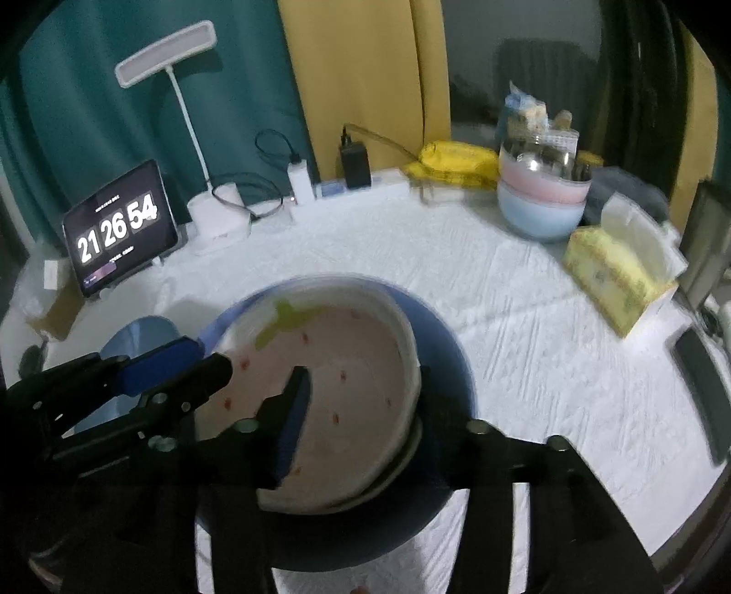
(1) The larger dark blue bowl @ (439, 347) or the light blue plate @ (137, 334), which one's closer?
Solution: The larger dark blue bowl.
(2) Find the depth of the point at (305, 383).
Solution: 107 mm.
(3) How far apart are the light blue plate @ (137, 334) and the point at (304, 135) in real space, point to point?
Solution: 395 mm.
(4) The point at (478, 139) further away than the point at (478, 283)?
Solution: Yes.
